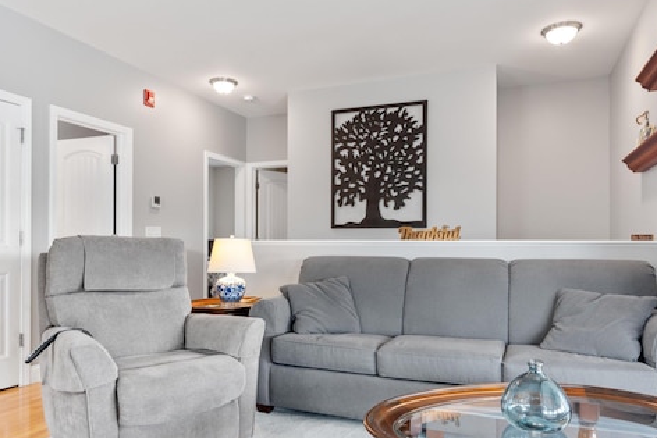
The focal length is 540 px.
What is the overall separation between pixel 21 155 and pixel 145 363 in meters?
2.12

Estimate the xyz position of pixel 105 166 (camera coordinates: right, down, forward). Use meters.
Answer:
(-1.90, -0.45, 4.56)

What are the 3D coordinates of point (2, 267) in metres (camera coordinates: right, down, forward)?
(-2.15, 0.32, 3.50)

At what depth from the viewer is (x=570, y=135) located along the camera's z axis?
209 inches

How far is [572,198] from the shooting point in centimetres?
530

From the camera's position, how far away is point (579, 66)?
4894mm

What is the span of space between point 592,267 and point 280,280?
90.6 inches

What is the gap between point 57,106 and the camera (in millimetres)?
3981

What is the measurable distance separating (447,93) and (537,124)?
112cm

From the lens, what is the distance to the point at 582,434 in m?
1.41

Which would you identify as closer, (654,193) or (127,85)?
(654,193)

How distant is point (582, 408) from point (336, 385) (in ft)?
4.95

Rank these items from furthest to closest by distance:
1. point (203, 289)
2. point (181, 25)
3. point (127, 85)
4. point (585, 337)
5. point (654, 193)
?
point (203, 289), point (127, 85), point (181, 25), point (654, 193), point (585, 337)

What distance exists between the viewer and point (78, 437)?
6.62 feet

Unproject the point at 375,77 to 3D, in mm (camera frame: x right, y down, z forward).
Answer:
(437, -1336, 5153)

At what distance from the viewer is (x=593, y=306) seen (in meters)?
2.82

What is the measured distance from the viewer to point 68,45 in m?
4.11

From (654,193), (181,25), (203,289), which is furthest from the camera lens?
(203,289)

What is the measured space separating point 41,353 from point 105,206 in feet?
8.16

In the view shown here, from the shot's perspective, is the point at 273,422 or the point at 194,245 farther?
the point at 194,245

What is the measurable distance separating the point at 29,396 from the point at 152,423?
1.85 meters

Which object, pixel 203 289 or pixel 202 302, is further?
pixel 203 289

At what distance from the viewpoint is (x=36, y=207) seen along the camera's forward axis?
3767 millimetres
